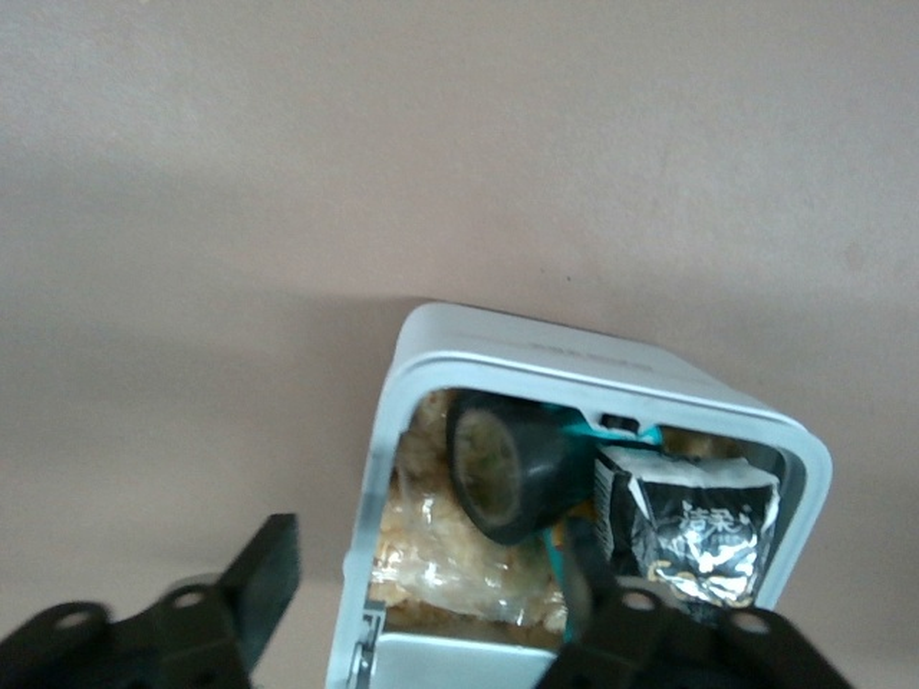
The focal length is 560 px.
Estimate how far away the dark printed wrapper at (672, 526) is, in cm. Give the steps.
Physical span ≈ 5.3 cm
Opposite edges: (600, 520), (771, 536)
Span in the image = √((771 - 600)² + (536 - 520)²) = 172 px
Depth = focal length × physical span / span in the image = 560 × 5.3 / 172 = 17.3 cm
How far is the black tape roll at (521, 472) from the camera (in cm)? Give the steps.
Physical span ≈ 4.7 cm
Opposite edges: (450, 468), (592, 468)
Span in the image = 592 - 450 = 142 px
Depth = focal length × physical span / span in the image = 560 × 4.7 / 142 = 18.5 cm
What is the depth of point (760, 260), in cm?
28.2
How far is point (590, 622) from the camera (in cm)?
11.0
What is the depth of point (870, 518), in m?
0.326
